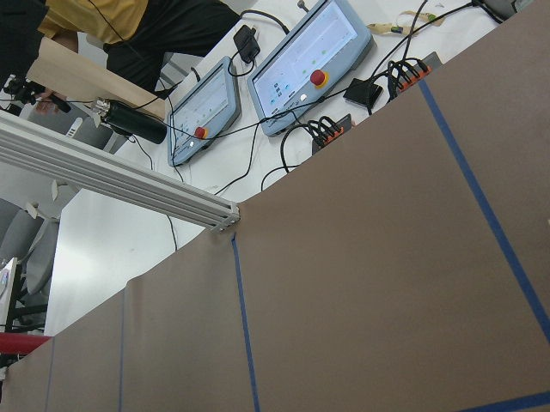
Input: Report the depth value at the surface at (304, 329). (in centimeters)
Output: 56.1 cm
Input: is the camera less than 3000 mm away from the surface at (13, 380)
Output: yes
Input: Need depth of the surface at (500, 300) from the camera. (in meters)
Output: 0.404 m
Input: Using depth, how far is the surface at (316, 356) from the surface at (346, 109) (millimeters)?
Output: 461 mm
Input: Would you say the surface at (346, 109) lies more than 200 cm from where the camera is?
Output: no
